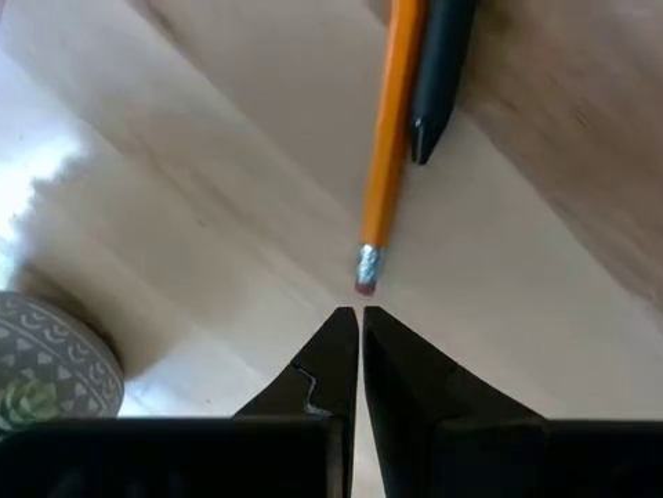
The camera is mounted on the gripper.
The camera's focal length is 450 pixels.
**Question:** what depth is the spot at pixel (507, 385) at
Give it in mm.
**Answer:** 157mm from the camera.

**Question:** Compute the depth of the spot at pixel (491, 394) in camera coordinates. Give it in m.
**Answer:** Roughly 0.064m.

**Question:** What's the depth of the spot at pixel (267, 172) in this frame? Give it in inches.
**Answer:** It's 5.4in away.

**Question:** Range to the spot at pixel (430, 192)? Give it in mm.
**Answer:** The camera is 124mm from the spot at pixel (430, 192).

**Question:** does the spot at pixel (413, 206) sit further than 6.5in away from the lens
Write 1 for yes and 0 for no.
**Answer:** 0

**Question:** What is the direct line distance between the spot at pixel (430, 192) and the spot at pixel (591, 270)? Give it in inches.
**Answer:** That's roughly 1.9in.

